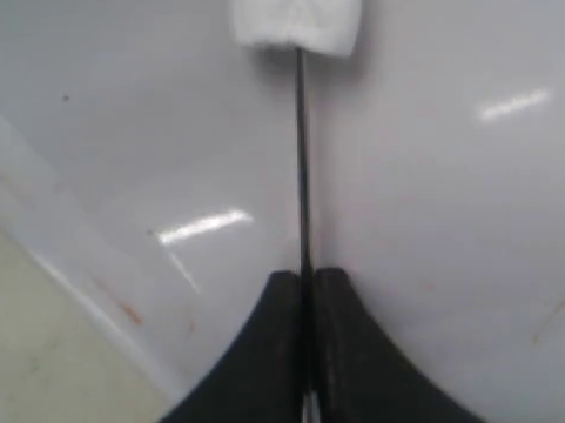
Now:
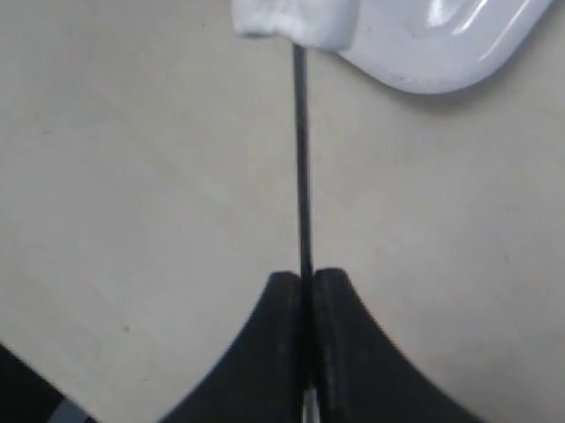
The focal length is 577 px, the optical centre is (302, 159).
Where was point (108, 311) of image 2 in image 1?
out of view
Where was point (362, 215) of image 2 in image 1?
out of view
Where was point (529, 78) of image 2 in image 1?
out of view
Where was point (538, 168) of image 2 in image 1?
out of view
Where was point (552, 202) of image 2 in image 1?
out of view
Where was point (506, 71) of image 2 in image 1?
out of view
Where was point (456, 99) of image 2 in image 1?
out of view
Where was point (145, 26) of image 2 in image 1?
out of view
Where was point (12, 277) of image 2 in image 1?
out of view
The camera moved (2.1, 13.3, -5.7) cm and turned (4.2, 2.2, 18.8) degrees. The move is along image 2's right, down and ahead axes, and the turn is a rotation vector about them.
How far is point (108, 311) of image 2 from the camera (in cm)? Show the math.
Match in image 1: out of view, so can't triangulate
Depth by eye ≈ 21.8 cm
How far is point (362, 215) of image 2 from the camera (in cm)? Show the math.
Match in image 1: out of view, so can't triangulate
Depth by eye ≈ 20.6 cm
